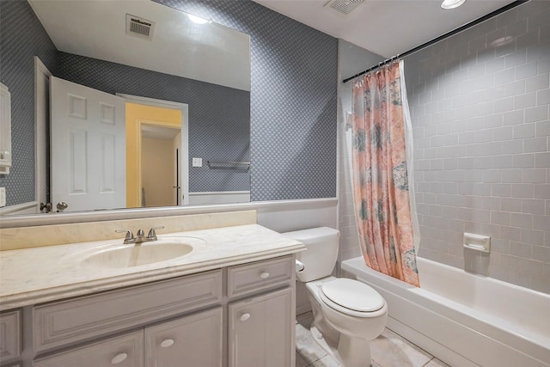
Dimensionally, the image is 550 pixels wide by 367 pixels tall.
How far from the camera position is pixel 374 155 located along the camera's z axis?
183 centimetres

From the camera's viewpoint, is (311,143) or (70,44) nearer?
(70,44)

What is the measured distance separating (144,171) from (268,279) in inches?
36.1

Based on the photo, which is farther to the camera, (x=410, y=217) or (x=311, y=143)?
(x=311, y=143)

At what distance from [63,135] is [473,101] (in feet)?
9.33

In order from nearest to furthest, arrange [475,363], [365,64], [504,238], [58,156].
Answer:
[58,156], [475,363], [504,238], [365,64]

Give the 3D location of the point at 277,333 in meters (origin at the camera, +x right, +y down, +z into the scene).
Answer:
(0.01, 0.73, 1.13)

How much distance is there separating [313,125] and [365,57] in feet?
3.21

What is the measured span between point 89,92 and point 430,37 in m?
2.65

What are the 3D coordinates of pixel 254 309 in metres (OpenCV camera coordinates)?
(-0.09, 0.57, 1.06)

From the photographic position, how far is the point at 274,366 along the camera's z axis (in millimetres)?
1123

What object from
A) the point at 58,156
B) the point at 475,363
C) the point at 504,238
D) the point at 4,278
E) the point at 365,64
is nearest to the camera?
the point at 4,278

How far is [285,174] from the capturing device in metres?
1.84

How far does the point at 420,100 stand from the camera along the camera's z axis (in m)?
2.32

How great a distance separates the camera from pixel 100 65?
48.8 inches

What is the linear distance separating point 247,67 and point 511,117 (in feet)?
6.49

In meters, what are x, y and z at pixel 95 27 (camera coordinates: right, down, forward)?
(-0.95, -0.83, 1.24)

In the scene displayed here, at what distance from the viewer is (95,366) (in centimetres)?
78

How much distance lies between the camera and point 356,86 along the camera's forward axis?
199cm

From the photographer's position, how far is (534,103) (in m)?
1.62

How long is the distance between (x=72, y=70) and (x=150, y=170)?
0.60 meters

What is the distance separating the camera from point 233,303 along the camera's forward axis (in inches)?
39.8
